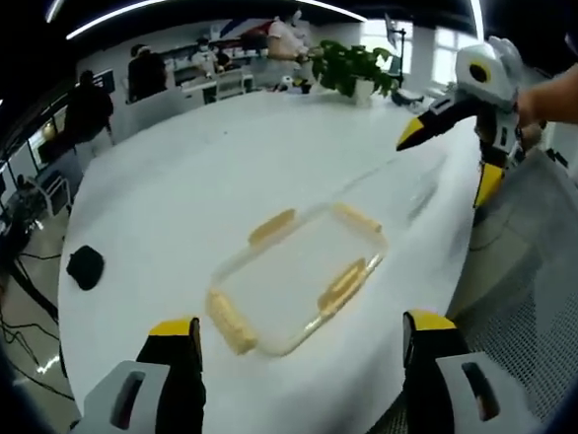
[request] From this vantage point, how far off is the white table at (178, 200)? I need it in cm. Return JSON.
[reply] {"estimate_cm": 31.6}
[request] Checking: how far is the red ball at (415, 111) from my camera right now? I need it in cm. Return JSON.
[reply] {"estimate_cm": null}
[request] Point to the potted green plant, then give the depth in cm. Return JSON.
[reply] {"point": [355, 68], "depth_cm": 63.8}
